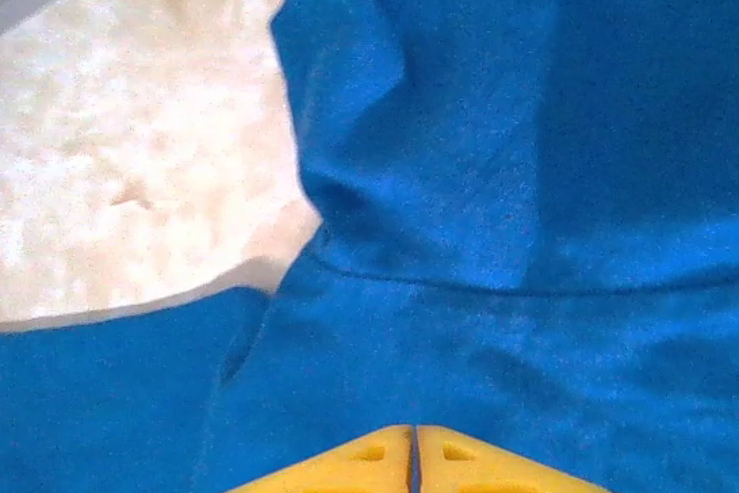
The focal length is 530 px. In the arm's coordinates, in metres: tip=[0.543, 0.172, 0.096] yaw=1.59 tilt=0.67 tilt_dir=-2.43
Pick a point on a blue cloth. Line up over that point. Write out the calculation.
Blue cloth: at (569, 129)
Going straight down, the gripper lands at: (525, 380)
Offset right in the image: about 0.014 m
Offset up in the image: about 0.073 m
Image right, in the arm's axes = (cos(yaw), sin(yaw)) = (cos(1.59), sin(1.59)) = (-0.019, 1.000)
Image up, in the arm's axes = (-sin(yaw), cos(yaw)) = (-1.000, -0.019)
Move = offset right * image right + offset up * image up = 0.014 * (-0.019, 1.000) + 0.073 * (-1.000, -0.019) = (-0.073, 0.013) m
New position = tip + move = (0.543, 0.172) + (-0.073, 0.013) = (0.470, 0.185) m
Distance to move = sqrt((-0.073)^2 + 0.013^2) = 0.074 m
Already lined up (within 0.02 m)? 0.074 >= 0.02, so no
